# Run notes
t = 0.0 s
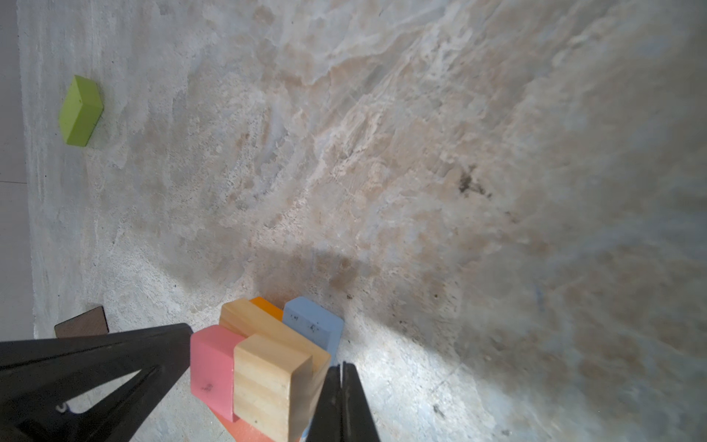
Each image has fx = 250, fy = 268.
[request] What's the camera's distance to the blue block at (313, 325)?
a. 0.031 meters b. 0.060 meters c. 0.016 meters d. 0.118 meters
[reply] d
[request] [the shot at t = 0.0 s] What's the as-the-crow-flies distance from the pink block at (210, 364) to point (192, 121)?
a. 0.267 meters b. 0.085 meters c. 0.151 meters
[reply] c
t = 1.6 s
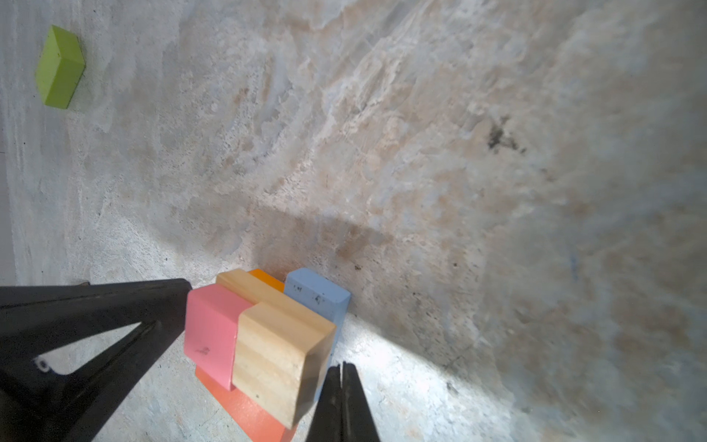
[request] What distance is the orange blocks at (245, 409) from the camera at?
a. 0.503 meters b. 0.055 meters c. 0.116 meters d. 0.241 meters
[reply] c
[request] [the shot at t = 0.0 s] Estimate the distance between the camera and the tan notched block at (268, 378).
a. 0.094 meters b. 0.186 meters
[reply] a
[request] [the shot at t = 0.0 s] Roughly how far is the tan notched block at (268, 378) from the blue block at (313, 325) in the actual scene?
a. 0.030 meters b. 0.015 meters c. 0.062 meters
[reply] a
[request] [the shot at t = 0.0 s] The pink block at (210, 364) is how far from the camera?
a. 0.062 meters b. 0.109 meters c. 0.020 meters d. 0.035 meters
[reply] b
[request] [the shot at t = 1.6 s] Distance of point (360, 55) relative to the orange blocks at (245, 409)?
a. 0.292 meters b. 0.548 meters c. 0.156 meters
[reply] c
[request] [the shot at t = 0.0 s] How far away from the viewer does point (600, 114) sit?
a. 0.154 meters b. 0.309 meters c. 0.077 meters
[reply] c
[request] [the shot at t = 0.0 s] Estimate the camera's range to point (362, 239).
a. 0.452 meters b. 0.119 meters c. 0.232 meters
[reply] b
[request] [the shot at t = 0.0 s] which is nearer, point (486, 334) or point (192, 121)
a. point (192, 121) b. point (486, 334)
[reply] b
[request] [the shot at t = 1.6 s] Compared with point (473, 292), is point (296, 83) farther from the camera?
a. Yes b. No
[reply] a
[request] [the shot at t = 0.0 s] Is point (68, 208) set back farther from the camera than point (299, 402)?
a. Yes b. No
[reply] a
